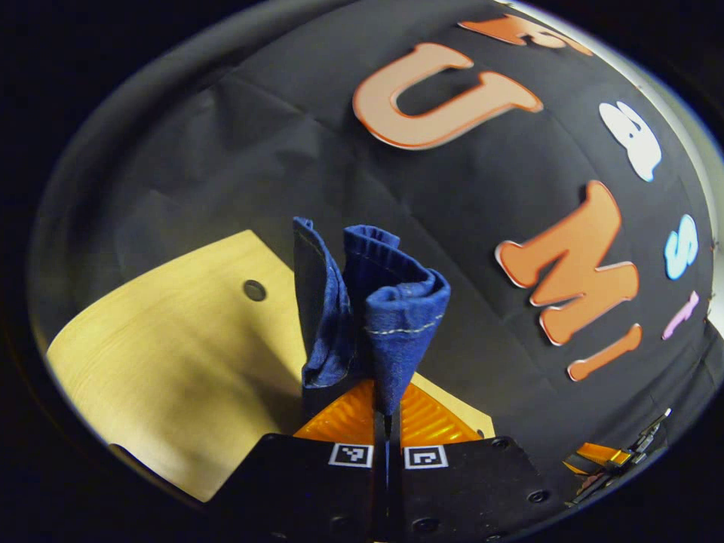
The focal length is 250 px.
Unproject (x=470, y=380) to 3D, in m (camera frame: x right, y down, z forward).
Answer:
(0.321, 0.376, 0.606)

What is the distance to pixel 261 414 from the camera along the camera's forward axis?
28.5 centimetres

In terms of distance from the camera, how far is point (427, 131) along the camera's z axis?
34.4 cm

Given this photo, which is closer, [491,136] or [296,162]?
[491,136]

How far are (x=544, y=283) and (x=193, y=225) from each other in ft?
2.82

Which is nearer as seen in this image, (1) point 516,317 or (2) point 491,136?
(2) point 491,136

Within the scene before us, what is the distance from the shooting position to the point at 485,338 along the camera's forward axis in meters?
0.51

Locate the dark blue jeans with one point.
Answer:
(375,309)

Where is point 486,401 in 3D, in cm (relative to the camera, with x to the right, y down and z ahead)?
(42.3, 52.2, 65.0)

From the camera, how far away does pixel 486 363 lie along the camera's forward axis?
55.1 cm

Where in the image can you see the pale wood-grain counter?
(171, 362)

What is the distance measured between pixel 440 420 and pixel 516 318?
1.614ft

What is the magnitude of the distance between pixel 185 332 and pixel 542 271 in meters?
0.66

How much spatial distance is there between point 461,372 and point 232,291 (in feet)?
2.09

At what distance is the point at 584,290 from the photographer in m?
0.36

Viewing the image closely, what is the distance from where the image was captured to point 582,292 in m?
0.36

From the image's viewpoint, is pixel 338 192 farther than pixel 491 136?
Yes

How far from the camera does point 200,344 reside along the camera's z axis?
11.99 inches

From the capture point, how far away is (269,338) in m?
0.42
